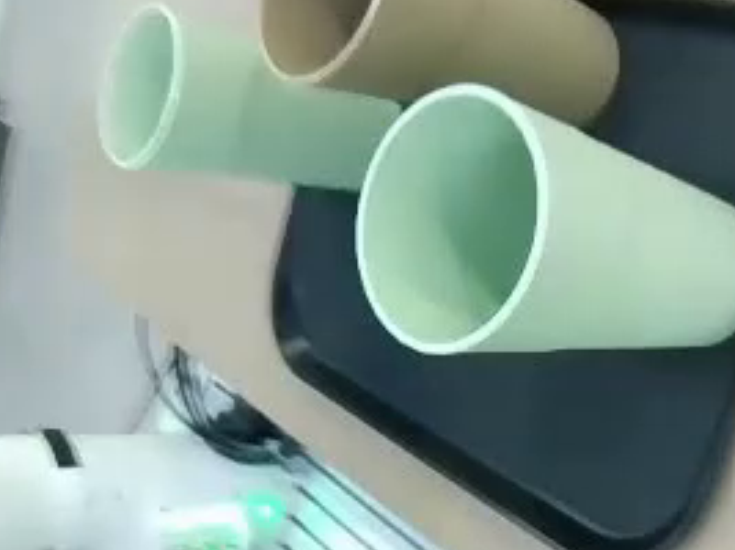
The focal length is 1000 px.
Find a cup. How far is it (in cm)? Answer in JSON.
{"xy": [389, 4], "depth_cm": 34.9}
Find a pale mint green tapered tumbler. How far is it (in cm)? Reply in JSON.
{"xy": [480, 210], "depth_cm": 37.6}
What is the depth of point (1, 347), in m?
3.528
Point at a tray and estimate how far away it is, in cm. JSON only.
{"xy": [595, 449], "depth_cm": 46.5}
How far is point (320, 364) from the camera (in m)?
0.622
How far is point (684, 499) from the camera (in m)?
0.423
